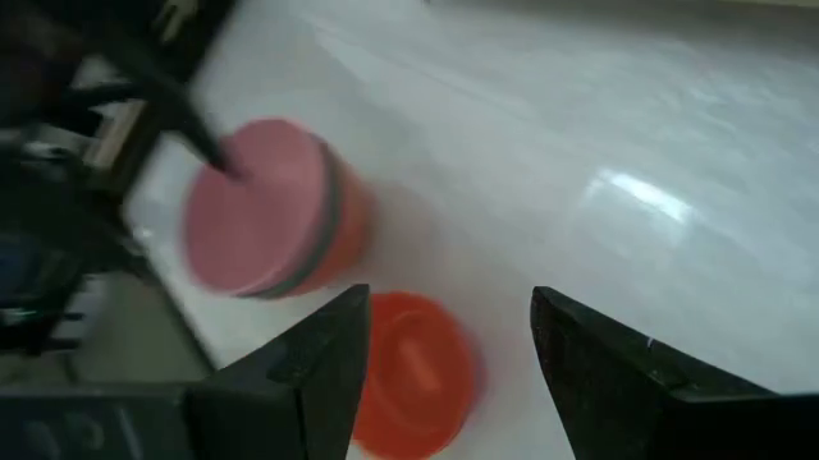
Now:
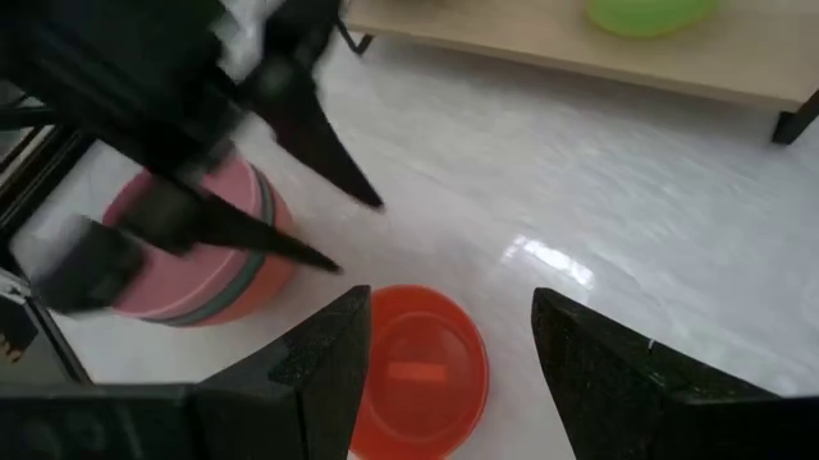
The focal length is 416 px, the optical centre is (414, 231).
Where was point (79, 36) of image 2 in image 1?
moved
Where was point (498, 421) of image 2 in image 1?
hidden
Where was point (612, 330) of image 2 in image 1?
on the gripper
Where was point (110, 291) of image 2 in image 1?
moved
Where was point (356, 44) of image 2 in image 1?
out of view
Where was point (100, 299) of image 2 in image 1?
moved
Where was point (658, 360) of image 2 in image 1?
on the gripper
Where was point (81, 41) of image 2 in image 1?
moved
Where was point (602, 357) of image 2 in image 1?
on the gripper
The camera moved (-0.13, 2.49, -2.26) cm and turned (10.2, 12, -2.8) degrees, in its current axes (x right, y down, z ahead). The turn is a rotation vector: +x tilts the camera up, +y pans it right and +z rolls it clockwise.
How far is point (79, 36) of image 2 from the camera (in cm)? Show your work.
Same point in image 1: it moved, so can't triangulate
Depth by eye ~ 13.2 cm
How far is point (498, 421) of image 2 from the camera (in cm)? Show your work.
Same point in image 1: hidden, so can't triangulate
Depth by eye ~ 29.3 cm
